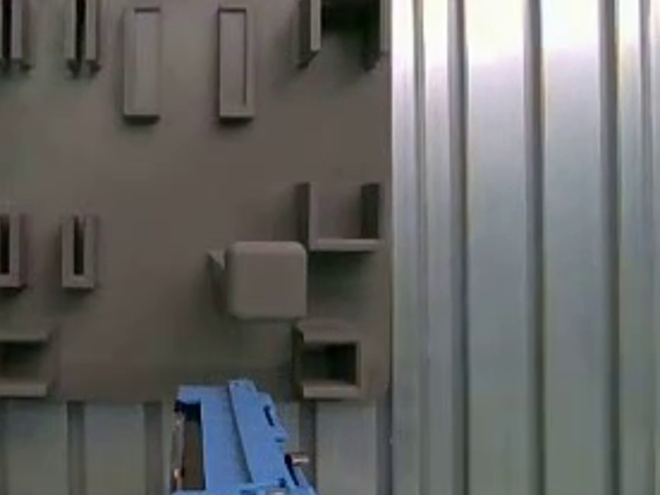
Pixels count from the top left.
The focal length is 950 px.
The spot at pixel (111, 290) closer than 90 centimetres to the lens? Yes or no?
Yes
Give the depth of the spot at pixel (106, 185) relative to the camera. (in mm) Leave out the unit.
464
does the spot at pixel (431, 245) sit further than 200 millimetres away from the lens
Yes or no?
Yes
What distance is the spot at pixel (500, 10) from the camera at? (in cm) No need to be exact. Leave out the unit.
51
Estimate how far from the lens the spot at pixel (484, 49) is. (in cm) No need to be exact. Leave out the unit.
50
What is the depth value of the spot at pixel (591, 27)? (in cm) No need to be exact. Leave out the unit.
51
